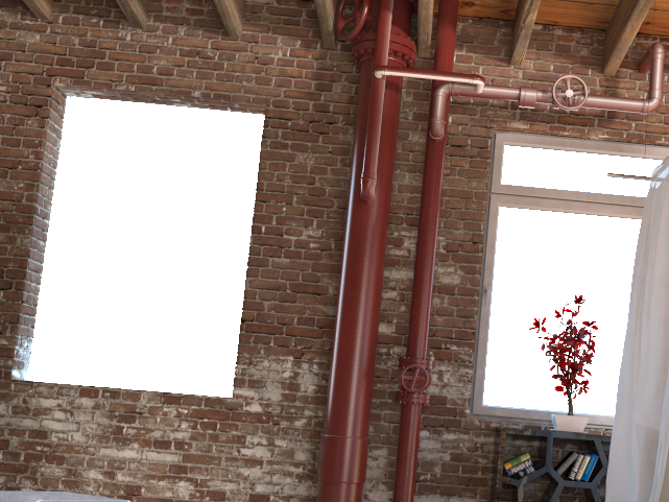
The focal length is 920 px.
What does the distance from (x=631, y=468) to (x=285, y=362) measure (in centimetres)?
232

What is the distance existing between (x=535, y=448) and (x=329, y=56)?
107 inches

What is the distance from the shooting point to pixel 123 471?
5527 millimetres

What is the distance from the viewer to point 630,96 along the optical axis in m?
5.66

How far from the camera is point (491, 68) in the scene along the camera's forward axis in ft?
18.9

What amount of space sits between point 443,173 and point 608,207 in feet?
3.59

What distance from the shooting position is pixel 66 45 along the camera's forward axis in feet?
19.7

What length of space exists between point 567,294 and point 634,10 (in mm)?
1716

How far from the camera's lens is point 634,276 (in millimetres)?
4158

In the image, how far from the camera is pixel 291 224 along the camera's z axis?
570 centimetres

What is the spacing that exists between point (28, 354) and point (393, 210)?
2.39 meters

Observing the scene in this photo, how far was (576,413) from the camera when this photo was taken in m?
5.42

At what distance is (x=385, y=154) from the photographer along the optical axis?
542 cm

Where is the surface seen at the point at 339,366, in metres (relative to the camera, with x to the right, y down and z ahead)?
(0.03, 0.66, 5.23)

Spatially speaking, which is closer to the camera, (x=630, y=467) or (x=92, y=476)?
(x=630, y=467)

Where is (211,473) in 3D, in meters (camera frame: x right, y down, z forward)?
(-0.71, 1.31, 5.48)

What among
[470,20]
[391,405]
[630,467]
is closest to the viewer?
[630,467]

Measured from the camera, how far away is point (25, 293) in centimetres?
579

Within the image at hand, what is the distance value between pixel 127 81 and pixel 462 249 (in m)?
2.30

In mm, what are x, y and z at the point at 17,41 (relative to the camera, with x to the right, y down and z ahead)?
(-1922, -1274, 6040)

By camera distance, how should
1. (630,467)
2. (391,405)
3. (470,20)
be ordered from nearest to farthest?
1. (630,467)
2. (391,405)
3. (470,20)

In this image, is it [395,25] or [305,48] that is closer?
[395,25]
